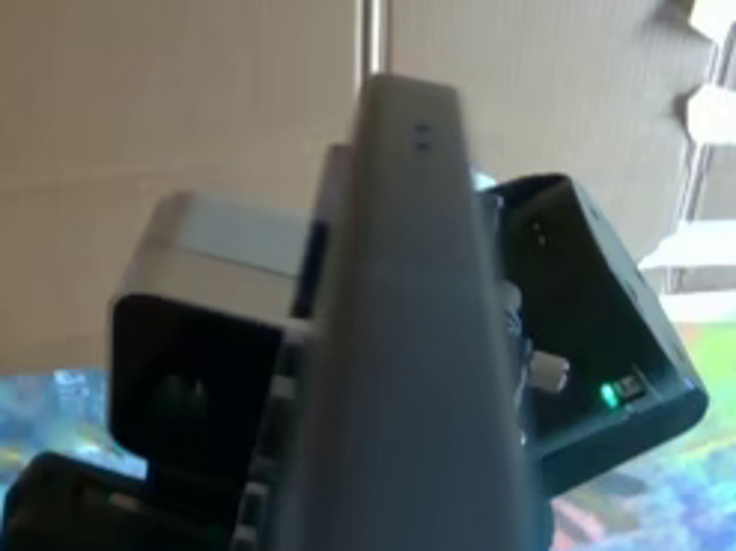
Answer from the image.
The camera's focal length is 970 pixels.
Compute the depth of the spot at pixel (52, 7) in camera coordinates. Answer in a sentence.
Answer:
The depth of the spot at pixel (52, 7) is 0.788 meters.
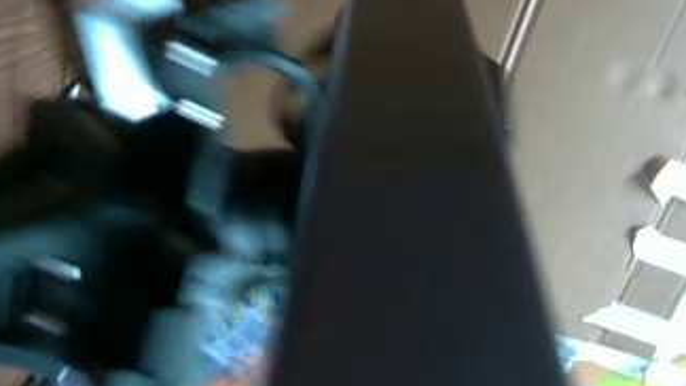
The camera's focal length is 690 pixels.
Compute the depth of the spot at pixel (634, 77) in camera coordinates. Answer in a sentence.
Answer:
The depth of the spot at pixel (634, 77) is 0.946 meters.
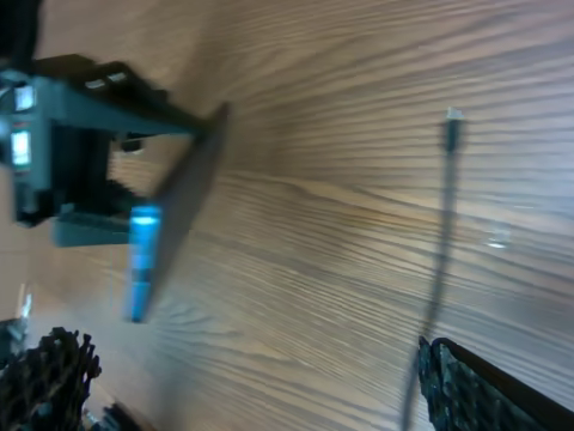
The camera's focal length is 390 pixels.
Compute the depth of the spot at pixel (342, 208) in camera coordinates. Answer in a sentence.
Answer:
The depth of the spot at pixel (342, 208) is 0.323 meters.
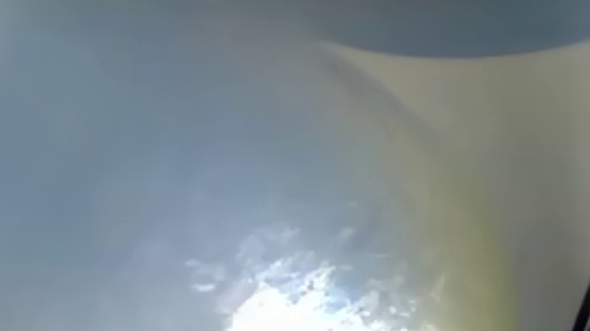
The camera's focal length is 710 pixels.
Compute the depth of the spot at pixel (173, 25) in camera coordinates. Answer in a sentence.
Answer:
The depth of the spot at pixel (173, 25) is 0.064 meters.
